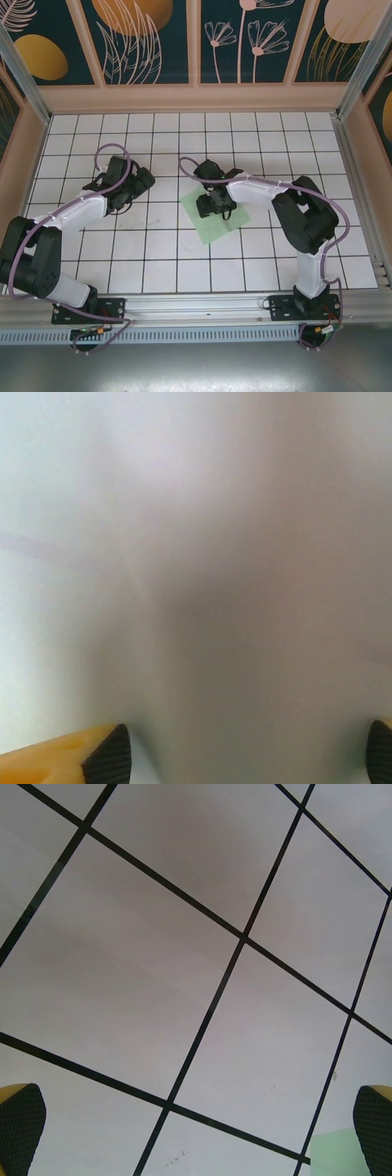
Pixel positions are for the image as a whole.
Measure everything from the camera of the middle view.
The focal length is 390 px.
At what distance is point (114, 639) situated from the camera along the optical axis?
9.2 centimetres

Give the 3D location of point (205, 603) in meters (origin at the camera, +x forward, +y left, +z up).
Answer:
(0.088, -0.002, -0.004)

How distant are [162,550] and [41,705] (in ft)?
0.160

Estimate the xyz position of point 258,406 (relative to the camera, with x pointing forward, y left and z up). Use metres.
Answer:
(0.079, -0.013, 0.037)

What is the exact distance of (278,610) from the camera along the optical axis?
0.086 meters

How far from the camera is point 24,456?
0.288 ft

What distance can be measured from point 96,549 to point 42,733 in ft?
0.159

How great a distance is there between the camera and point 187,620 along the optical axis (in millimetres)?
89

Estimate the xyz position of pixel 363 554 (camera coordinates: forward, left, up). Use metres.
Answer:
(0.081, -0.036, 0.007)

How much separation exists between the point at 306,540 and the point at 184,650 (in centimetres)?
3.7

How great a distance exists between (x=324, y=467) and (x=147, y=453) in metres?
0.037

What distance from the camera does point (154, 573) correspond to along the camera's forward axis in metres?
0.088

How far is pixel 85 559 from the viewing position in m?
0.090

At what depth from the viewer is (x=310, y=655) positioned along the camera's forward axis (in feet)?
0.283

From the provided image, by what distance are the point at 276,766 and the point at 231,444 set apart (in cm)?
7.5

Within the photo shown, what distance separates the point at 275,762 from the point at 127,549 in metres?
0.061

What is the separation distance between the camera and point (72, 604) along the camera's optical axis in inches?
3.64

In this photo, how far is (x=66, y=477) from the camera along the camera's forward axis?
87 mm
